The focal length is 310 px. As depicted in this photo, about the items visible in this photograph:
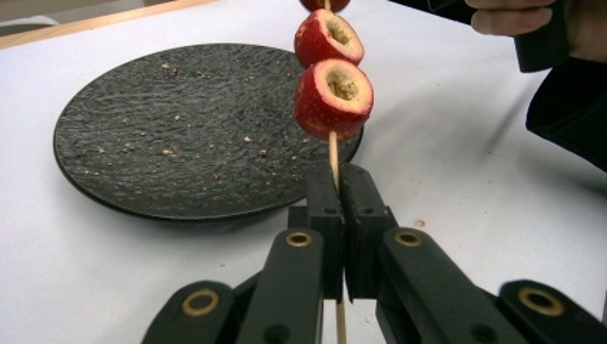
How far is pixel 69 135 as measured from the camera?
0.192 m

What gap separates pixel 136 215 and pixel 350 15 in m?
0.408

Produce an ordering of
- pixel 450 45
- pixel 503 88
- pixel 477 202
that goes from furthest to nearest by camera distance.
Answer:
pixel 450 45 → pixel 503 88 → pixel 477 202

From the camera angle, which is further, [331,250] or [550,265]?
[550,265]

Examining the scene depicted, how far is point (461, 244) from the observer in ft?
0.598

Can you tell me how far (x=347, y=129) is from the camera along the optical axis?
0.104m

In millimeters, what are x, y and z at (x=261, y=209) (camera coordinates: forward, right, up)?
(164, -22, -20)

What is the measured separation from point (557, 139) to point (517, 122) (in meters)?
0.071

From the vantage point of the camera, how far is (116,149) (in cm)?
19.7

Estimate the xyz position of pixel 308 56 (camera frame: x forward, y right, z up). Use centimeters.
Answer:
(13.1, 0.2, 4.9)

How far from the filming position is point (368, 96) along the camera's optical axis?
0.104 m

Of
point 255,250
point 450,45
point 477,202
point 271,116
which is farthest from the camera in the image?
point 450,45

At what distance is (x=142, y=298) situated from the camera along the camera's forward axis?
149mm

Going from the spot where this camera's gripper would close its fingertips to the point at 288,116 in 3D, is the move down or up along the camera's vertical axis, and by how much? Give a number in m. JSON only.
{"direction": "up", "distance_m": 0.050}

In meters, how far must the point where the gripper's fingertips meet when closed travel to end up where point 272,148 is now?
0.108

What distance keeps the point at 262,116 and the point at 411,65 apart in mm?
198

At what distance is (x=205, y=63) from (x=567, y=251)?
30.1 centimetres

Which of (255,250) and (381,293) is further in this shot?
(255,250)

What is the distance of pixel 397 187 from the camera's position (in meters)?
0.212

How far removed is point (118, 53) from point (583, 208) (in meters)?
0.420

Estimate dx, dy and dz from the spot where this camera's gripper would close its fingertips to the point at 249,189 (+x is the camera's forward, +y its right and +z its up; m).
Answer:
(0.066, -0.041, -0.003)

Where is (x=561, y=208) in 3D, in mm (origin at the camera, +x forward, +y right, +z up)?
(206, 172, -24)

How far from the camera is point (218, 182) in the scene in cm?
18.6

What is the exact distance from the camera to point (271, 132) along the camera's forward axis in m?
0.228

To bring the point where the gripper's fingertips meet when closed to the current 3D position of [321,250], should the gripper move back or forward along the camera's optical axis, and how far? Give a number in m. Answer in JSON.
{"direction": "back", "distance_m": 0.046}

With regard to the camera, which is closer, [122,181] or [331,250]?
[331,250]

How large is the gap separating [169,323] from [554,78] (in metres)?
0.288
